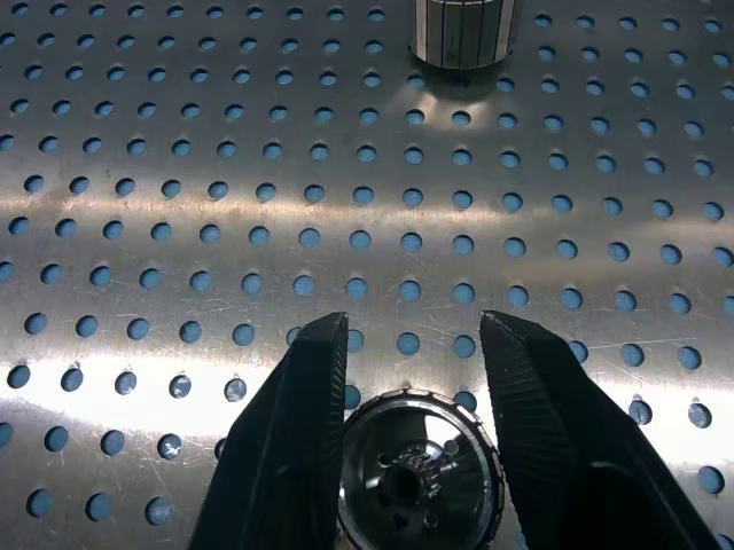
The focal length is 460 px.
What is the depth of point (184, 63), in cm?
19.9
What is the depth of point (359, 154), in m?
0.178
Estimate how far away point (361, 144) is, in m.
0.178
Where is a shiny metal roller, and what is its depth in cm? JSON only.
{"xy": [460, 33], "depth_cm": 16.9}
